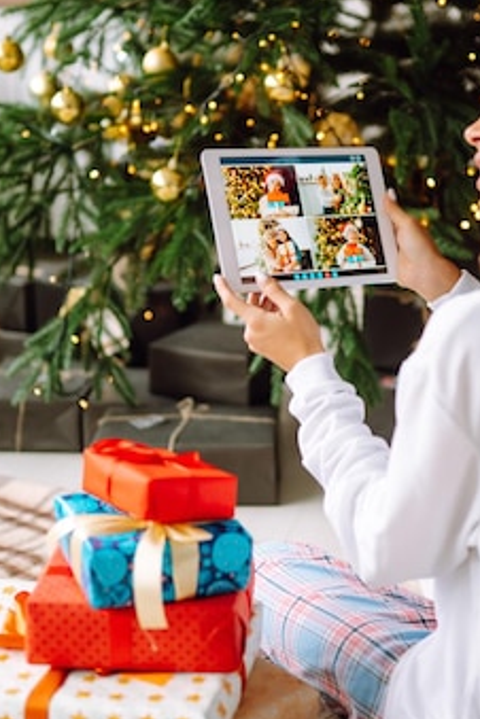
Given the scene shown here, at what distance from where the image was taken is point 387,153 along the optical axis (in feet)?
6.80

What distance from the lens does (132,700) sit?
1.10m

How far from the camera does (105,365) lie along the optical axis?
2222 millimetres

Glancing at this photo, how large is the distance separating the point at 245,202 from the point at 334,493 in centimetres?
43

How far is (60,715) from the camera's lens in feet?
3.63

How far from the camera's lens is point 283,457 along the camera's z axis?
2392 mm

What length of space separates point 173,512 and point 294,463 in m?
1.24

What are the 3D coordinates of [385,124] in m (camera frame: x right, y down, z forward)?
(0.26, -0.42, 2.10)

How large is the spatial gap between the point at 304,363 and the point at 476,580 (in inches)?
10.8

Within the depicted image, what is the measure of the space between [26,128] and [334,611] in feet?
3.80

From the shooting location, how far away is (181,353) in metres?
2.33

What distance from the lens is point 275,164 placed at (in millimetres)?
1408

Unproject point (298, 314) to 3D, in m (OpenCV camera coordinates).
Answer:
(0.06, -0.05, 1.23)

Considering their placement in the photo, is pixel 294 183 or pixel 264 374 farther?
pixel 264 374

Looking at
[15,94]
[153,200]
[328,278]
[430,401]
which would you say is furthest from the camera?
[15,94]

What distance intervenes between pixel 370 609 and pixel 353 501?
0.32m

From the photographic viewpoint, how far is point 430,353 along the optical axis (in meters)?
0.94

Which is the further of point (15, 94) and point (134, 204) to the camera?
point (15, 94)

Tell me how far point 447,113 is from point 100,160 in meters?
0.64

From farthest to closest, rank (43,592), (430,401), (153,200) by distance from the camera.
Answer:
(153,200) > (43,592) > (430,401)

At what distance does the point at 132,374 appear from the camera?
8.37ft

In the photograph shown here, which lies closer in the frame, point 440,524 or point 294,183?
point 440,524

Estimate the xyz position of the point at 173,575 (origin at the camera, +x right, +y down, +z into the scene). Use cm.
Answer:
(-6, 20, 110)
